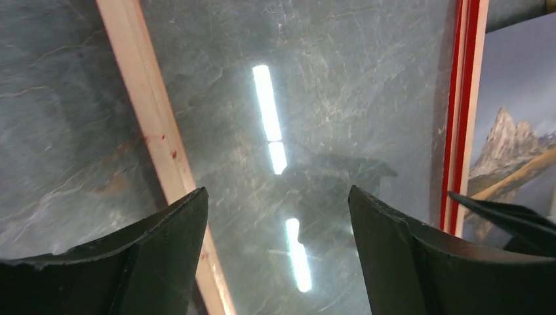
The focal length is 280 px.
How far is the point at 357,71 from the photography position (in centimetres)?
24.3

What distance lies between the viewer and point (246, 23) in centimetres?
18.5

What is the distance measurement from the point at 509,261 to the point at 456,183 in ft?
1.145

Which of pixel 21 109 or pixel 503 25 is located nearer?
pixel 21 109

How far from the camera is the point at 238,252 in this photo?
0.762ft

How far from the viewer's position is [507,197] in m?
0.449

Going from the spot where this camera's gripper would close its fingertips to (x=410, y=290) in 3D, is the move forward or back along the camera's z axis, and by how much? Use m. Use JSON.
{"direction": "back", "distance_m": 0.069}

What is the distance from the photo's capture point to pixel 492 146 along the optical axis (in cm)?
37.6

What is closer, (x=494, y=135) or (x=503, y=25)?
(x=503, y=25)

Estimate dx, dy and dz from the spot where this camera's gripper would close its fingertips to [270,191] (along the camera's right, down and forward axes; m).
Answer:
(-0.008, 0.008, 0.082)

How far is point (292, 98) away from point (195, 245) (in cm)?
13.3

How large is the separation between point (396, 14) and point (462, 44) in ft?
0.332

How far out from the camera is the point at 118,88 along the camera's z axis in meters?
0.159

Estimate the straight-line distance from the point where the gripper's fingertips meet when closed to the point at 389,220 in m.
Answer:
0.065

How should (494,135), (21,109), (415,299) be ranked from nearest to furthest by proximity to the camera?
(415,299) → (21,109) → (494,135)

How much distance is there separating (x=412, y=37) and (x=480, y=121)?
16.0 cm

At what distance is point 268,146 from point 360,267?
0.646ft

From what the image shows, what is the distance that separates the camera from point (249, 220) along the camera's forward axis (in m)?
0.229

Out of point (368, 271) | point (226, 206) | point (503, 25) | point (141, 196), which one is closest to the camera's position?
point (368, 271)

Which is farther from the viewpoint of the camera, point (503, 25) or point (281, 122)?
point (503, 25)

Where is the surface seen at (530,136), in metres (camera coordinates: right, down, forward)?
(0.364, -0.032, 0.414)

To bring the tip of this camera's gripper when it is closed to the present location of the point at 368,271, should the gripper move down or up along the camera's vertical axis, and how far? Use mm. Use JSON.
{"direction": "down", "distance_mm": 29}

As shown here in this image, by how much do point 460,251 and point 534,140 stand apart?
1.612ft

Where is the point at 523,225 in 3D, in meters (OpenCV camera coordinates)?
(0.214, 0.059, 0.250)

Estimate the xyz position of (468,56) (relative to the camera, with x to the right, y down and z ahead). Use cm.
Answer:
(19.4, -10.7, 29.4)

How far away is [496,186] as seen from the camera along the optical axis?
41.9 centimetres

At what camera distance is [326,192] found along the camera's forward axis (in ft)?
0.866
